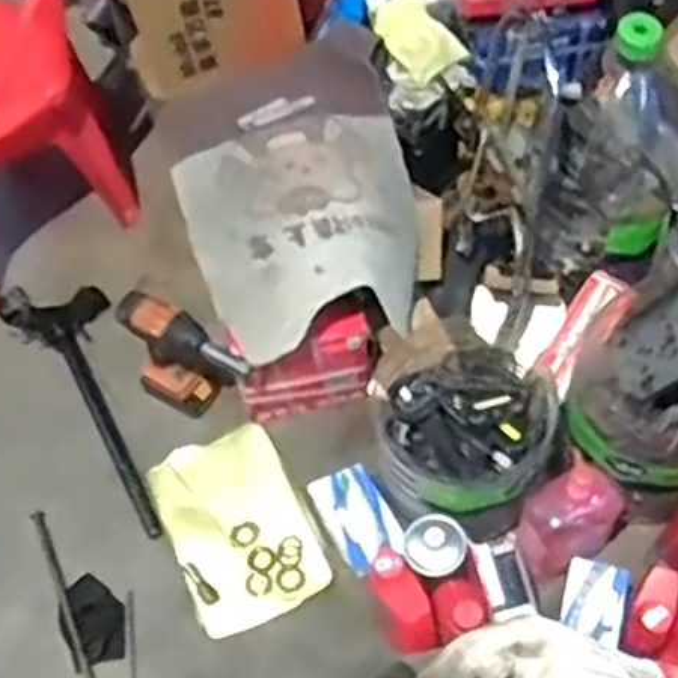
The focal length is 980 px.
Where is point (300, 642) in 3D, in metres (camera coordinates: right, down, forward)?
(-0.057, 0.445, 1.401)

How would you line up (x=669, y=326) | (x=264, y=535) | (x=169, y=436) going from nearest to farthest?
(x=669, y=326), (x=264, y=535), (x=169, y=436)

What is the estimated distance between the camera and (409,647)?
143.1 cm

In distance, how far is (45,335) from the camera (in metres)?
1.738

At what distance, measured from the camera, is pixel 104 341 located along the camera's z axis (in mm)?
1794

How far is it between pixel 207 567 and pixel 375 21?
90.7 centimetres

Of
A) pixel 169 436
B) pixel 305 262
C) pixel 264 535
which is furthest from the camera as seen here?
pixel 169 436

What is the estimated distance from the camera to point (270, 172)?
1.509 m

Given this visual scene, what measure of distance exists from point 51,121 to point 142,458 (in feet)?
1.878

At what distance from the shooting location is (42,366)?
5.803 ft

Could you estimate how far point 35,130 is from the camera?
1.715 m

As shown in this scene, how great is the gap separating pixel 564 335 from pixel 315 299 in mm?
441

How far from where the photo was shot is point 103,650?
148.0cm

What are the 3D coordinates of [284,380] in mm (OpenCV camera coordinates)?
(-84, 70, 1573)

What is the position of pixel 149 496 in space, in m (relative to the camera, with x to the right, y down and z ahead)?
(-0.304, 0.260, 1.615)

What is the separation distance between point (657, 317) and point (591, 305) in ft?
0.990

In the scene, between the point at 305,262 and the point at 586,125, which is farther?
the point at 586,125

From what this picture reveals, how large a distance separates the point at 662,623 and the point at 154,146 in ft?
3.990

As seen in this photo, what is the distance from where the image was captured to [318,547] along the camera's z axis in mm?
1538

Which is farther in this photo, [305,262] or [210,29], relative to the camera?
[210,29]

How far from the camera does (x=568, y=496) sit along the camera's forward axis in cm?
130.3

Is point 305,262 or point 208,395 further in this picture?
point 208,395

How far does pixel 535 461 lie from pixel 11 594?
0.827 meters
